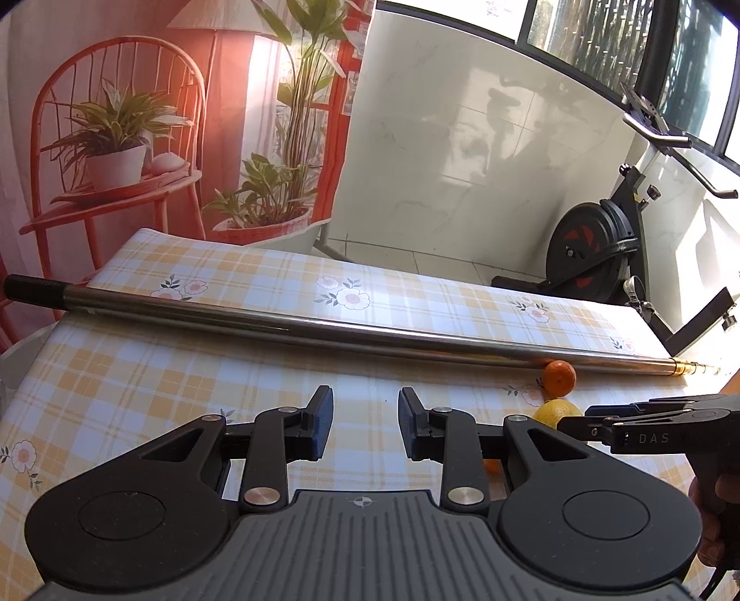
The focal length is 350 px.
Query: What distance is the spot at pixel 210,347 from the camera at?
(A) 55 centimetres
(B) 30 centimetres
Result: (B) 30 centimetres
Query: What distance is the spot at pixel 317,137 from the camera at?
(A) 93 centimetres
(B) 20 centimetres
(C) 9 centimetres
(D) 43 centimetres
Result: (A) 93 centimetres
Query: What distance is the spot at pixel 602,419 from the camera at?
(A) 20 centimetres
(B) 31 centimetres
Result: (A) 20 centimetres
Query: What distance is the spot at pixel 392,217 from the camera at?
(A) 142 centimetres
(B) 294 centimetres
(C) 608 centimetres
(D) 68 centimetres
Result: (A) 142 centimetres
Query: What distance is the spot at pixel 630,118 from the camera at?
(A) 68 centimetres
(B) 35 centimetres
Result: (A) 68 centimetres
